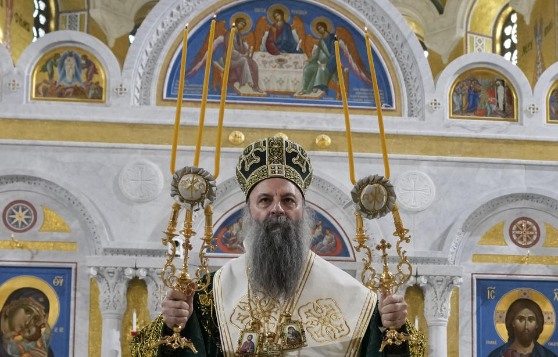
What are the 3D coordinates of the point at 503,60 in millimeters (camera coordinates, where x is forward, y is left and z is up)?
(11297, -2896, 1533)

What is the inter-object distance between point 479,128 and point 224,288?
7450 millimetres

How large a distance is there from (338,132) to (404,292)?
2.14m

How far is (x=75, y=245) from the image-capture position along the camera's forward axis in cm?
1056

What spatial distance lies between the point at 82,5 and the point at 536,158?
7.24 metres

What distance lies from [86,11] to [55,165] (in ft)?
12.9

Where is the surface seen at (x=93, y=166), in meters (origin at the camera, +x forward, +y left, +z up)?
(10.61, 2.25, 0.14)

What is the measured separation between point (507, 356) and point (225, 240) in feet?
12.3

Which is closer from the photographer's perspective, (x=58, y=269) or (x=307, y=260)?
(x=307, y=260)

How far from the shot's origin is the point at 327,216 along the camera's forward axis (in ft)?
35.8

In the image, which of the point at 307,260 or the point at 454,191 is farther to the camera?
the point at 454,191

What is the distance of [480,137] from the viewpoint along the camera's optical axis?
36.1 feet

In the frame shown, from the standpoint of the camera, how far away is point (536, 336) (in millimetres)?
10820

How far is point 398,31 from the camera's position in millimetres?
11266

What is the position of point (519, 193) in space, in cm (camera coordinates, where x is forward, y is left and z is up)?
(1092, -301, -18)

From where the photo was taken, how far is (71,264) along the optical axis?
34.5 feet

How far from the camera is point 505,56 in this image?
45.8 ft

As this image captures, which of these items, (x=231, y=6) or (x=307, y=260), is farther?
(x=231, y=6)

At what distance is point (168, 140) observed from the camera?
422 inches

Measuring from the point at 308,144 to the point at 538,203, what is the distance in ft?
9.91

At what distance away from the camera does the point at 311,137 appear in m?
10.9
